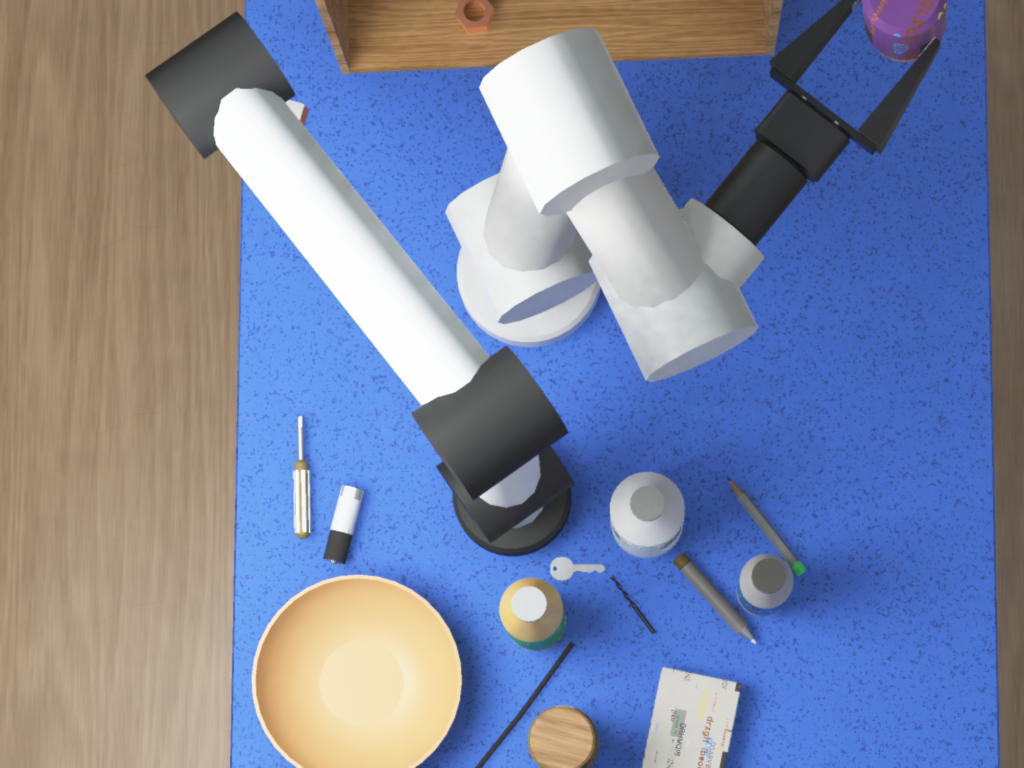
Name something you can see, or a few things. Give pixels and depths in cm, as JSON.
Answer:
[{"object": "nut", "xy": [474, 24], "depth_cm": 290.7}, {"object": "jar", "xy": [563, 738], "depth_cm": 270.5}]

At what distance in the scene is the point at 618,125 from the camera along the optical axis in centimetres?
234.7

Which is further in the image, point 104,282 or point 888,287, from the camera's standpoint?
point 104,282

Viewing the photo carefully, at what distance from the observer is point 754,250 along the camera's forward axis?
2518 millimetres

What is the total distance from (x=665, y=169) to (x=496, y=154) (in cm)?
15.9

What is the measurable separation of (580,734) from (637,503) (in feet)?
0.680

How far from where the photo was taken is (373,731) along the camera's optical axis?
2827 millimetres

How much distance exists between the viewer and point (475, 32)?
292.3 cm

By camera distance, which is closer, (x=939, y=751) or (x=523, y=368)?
(x=523, y=368)

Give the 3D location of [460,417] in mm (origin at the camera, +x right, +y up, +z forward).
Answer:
(-39, -25, 2325)

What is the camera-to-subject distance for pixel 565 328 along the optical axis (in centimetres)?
284.9

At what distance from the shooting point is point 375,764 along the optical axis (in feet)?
9.197

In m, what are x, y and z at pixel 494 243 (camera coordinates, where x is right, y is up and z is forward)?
(-0.015, 0.120, 2.655)

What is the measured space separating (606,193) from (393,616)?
0.592m

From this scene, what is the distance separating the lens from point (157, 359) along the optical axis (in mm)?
3534

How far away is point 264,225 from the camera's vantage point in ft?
9.548

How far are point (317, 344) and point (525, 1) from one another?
0.379 metres

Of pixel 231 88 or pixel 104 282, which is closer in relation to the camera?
pixel 231 88
